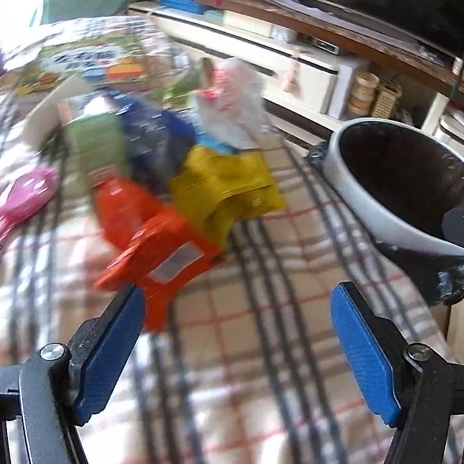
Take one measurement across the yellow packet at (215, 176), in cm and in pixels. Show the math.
True span ≈ 5.9 cm
Edges: (195, 145), (243, 219)
Apparent span = √((243 − 195)² + (219 − 145)²) = 88 px
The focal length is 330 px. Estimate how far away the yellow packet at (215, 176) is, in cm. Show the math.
Depth = focal length × true span ÷ apparent span = 330 × 5.9 ÷ 88 = 22.1 cm
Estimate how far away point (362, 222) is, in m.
0.260
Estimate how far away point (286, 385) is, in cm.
16.9
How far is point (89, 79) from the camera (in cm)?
34.2
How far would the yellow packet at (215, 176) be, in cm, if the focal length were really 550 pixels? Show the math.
Depth = focal length × true span ÷ apparent span = 550 × 5.9 ÷ 88 = 36.9 cm
